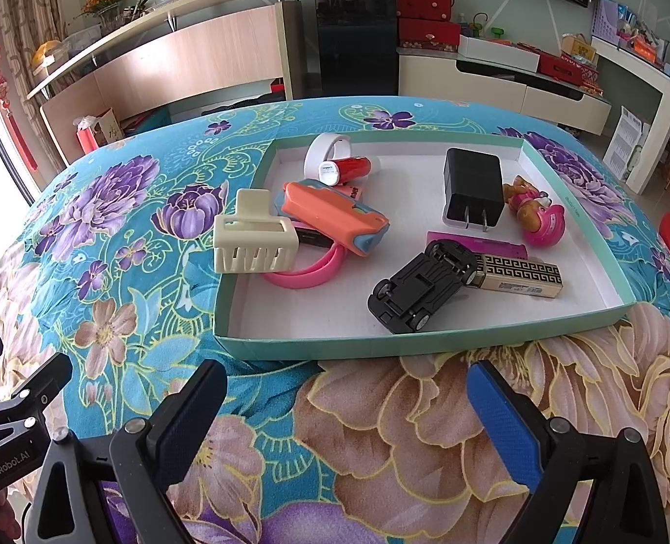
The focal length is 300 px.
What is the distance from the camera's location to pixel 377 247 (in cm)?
21.9

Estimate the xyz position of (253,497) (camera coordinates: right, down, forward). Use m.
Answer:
(-0.044, 0.118, 0.120)

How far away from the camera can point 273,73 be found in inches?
47.28

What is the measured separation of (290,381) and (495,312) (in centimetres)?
13.7

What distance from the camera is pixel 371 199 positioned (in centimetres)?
25.6

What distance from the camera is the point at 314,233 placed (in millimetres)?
210

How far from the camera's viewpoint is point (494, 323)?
0.17 meters

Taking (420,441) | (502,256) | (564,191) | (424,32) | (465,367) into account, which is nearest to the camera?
(420,441)

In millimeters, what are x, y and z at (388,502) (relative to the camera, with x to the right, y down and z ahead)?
(26, 116, 116)

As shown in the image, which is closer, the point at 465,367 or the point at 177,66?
the point at 465,367

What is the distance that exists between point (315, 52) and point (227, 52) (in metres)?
0.44

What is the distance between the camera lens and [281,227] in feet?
0.61

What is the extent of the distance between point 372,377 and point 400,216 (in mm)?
134

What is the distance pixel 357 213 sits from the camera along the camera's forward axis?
18.9 cm

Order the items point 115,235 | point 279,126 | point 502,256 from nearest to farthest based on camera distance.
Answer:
point 502,256, point 115,235, point 279,126

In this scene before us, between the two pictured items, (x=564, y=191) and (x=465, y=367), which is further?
(x=564, y=191)

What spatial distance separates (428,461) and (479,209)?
0.16m

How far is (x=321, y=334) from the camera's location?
0.18 metres

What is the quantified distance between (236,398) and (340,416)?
0.202 feet

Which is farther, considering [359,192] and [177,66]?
[177,66]

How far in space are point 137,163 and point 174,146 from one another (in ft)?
0.22

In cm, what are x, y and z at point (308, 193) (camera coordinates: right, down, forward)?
(-1.8, -5.1, 18.9)

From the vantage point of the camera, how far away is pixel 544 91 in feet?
3.31
